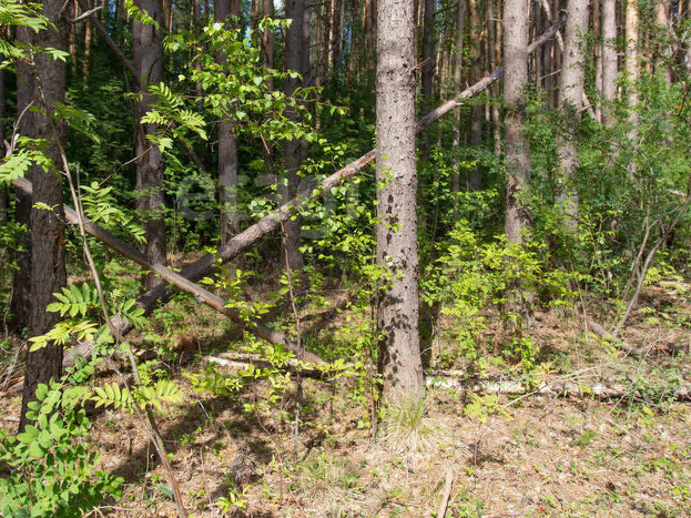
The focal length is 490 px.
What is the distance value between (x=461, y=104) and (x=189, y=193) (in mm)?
4215

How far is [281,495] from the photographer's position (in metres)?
3.16

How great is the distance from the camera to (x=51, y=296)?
253 cm

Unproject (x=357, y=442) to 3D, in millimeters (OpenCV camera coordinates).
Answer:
(61, 1335, 3728)

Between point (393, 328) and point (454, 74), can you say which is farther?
point (454, 74)

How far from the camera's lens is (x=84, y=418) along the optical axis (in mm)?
2022

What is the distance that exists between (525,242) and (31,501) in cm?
468

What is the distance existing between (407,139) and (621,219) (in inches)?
139

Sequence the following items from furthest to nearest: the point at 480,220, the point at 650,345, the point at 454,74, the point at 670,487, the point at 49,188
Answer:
the point at 454,74 > the point at 480,220 > the point at 650,345 > the point at 670,487 > the point at 49,188

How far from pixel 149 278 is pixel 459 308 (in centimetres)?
324

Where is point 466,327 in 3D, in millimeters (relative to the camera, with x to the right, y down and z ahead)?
(1003, 586, 4515)

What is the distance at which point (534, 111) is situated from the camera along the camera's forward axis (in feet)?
18.2

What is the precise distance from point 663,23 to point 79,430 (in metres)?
7.43

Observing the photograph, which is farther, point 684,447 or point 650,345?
point 650,345

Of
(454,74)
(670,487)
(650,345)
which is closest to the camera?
(670,487)

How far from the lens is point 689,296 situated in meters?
5.73

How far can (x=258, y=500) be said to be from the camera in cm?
311

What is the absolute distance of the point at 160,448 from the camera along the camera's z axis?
6.54 feet

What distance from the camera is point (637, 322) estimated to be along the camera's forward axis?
616cm

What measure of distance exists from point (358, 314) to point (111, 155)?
682cm

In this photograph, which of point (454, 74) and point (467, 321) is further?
point (454, 74)

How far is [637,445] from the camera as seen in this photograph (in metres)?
3.91

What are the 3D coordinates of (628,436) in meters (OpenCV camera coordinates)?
(2.01, 1.28, 4.03)
